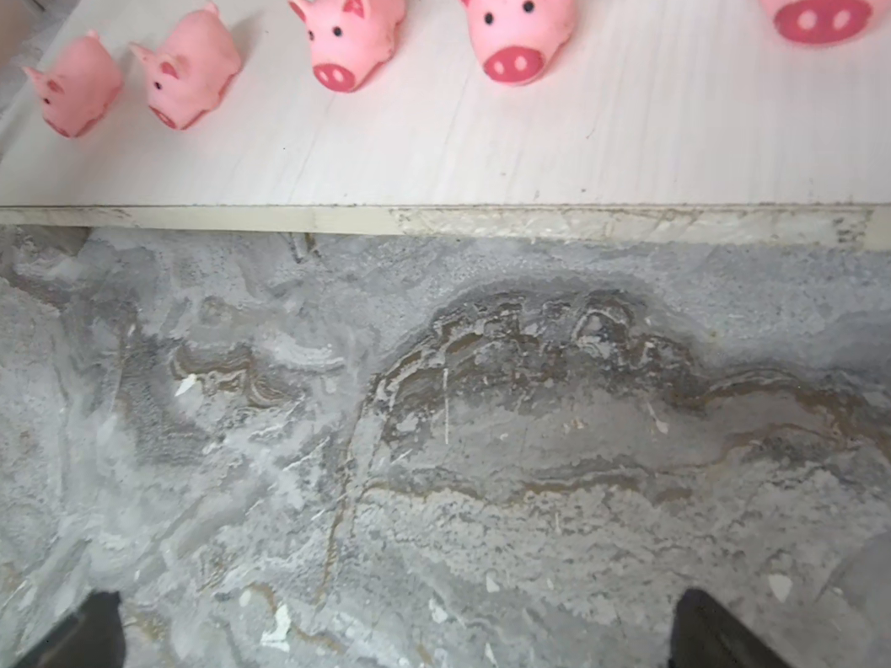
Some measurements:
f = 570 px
Question: How much is the width of the figurine located at 77,89? Report lengths in millimeters. Format: JSON
Answer: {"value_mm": 42}

Question: quick check: the figurine located at 77,89 or the neighbour pig located at 353,16 closer to cam? Format: JSON
Answer: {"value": "neighbour pig"}

